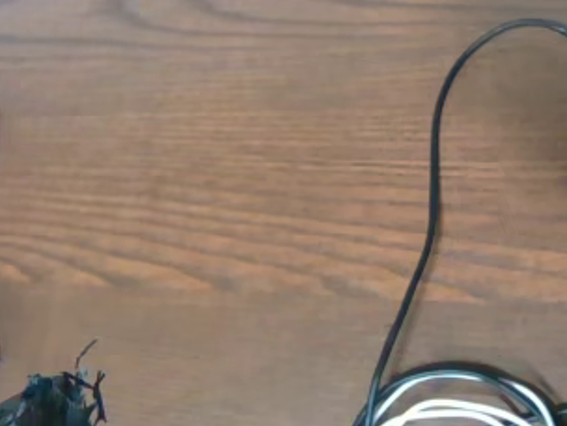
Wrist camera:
Query: Between the surface at (206, 355) and the surface at (6, 268), how far is it (mm)? Use a full sentence.
Result: The real-world distance between the surface at (6, 268) and the surface at (206, 355) is approximately 199 millimetres.
Query: Could you work out the distance between the surface at (344, 45) and the surface at (411, 337) (mm)? Use a full sentence.
Result: The distance separating the surface at (344, 45) and the surface at (411, 337) is roughly 219 millimetres.
Query: How far is the surface at (560, 298) from me, looking through this camera (mm)? Use a full sentence.
Result: Relative to the camera, the surface at (560, 298) sits at a depth of 324 millimetres.
Query: I need the depth offset of the surface at (306, 135) relative to the surface at (463, 359), please. Give it in mm. Use a full sentence.
Result: Along the depth axis, the surface at (306, 135) lies beyond the surface at (463, 359) by 96 millimetres.
